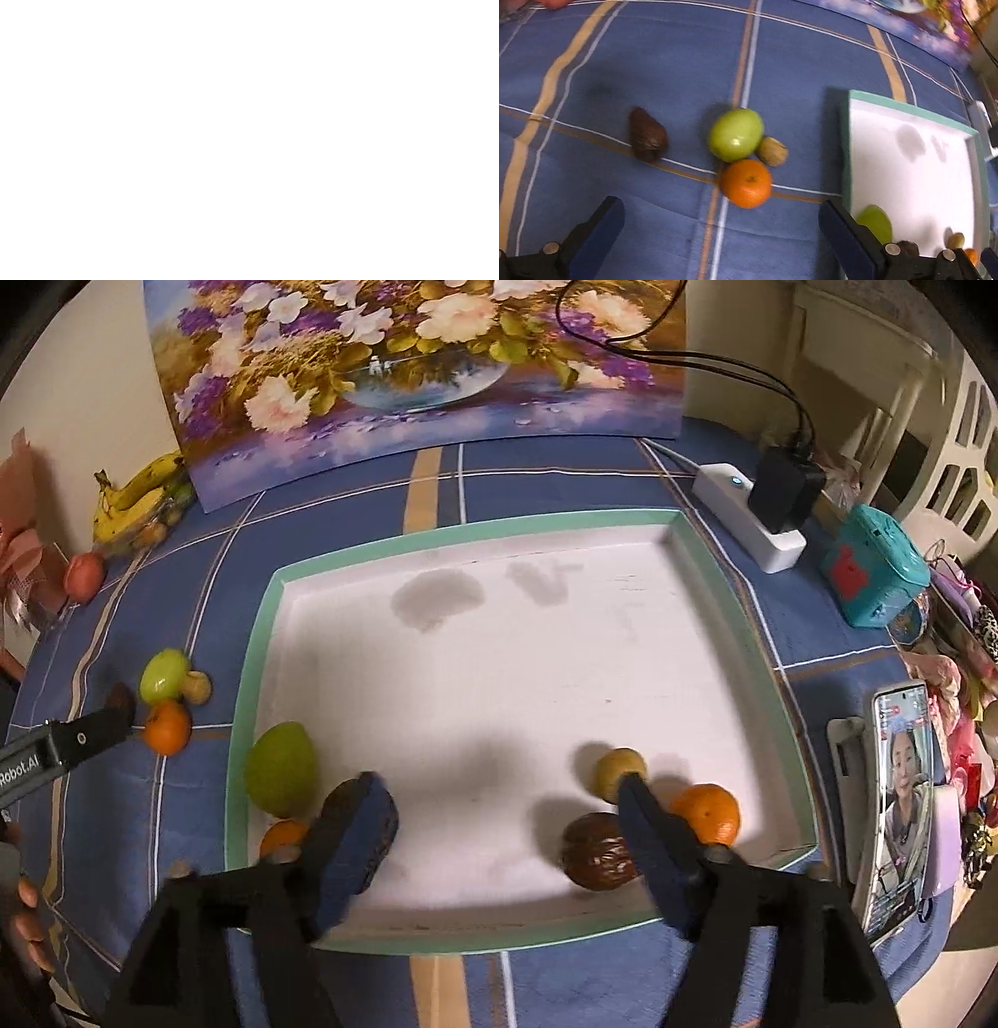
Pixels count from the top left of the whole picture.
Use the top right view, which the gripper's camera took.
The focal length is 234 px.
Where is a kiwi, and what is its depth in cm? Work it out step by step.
Location: (772, 152)
Opposite edges: (758, 144), (786, 160)
Apparent span = sqrt((786 - 758)^2 + (160 - 144)^2) = 32 px
Physical span ≈ 2.8 cm
Distance from the camera = focal length * physical span / apparent span = 234 * 2.8 / 32 = 20.5 cm
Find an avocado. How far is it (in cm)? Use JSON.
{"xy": [647, 135], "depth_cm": 18.6}
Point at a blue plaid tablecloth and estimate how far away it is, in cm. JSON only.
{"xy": [647, 60], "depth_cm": 24.8}
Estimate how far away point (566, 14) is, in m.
0.297
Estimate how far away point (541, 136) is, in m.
0.202
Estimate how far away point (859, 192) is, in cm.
19.0
